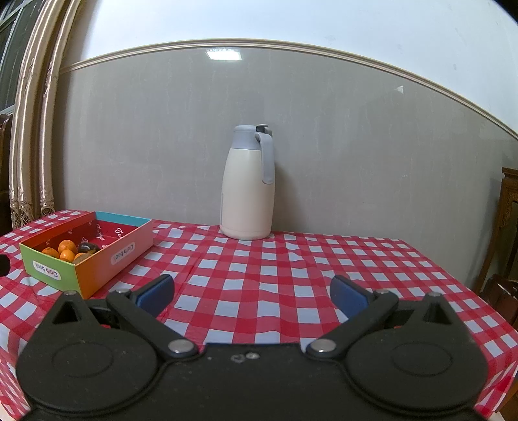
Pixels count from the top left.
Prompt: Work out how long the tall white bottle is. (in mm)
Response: ~261 millimeters

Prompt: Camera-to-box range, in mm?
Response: ~260 millimeters

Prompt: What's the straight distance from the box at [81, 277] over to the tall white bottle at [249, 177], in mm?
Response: ~387 millimeters

